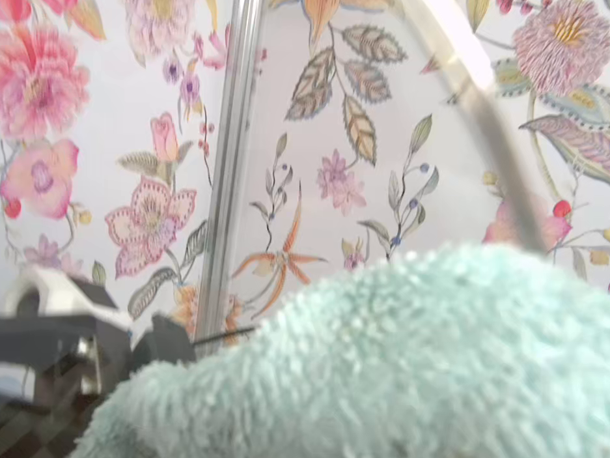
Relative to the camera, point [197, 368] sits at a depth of 7.7 cm.
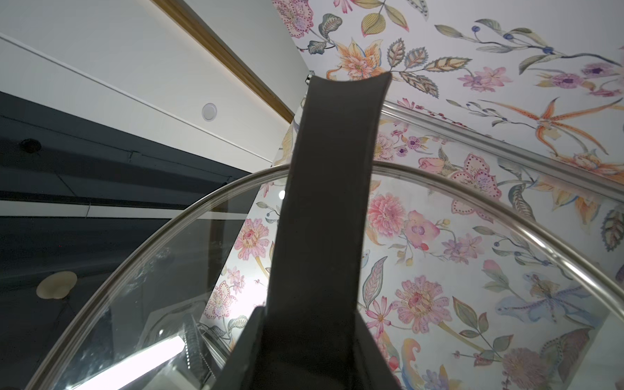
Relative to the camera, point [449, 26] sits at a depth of 40.1 cm.
